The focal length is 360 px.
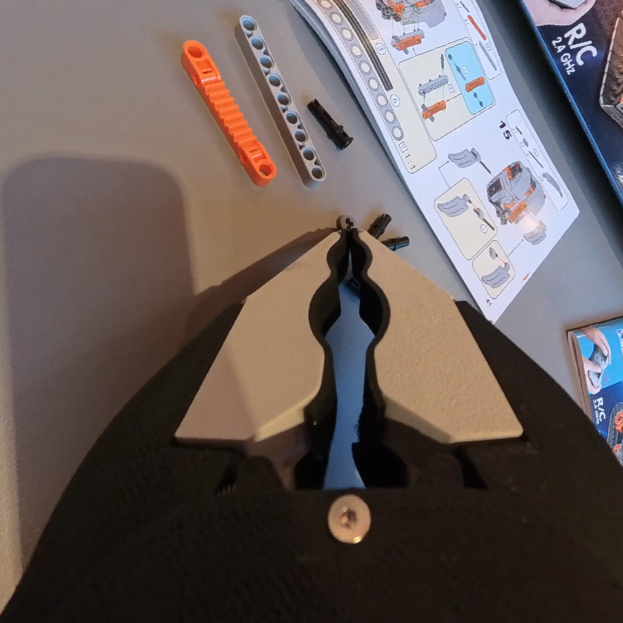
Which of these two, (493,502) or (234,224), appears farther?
(234,224)

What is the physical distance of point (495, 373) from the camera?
0.074 metres

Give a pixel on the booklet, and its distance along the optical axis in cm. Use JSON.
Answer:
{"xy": [437, 96], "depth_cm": 17.3}

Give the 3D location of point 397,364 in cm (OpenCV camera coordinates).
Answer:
(2.0, 1.1, 7.9)

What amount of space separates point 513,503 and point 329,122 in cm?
14.7

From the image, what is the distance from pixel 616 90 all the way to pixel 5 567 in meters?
0.331

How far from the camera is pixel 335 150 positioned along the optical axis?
15.3 cm

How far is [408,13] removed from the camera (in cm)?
16.6

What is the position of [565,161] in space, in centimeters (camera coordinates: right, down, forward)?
(18.0, -10.6, 22.3)

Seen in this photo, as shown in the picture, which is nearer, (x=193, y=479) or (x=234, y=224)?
(x=193, y=479)

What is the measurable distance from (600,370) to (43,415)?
0.264 meters

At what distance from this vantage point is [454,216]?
0.175 meters

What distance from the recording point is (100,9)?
0.122 metres

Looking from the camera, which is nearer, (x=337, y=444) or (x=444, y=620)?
(x=444, y=620)

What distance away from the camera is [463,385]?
7.3 cm

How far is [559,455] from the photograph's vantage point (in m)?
0.060

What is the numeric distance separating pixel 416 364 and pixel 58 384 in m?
0.099

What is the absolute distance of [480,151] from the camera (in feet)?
0.612
